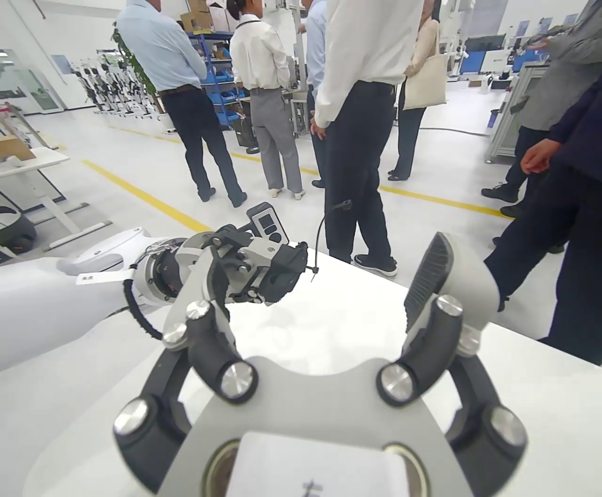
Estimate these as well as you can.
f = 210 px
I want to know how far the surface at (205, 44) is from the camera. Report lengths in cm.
It's about 381.4 cm away.

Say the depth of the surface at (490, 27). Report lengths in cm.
The depth is 440.1 cm.

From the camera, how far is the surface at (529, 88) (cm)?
Estimated at 210.9 cm.

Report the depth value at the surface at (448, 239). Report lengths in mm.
It's 88 mm away.

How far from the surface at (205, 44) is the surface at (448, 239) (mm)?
Approximately 5485 mm.

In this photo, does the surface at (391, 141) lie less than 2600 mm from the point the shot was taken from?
No.

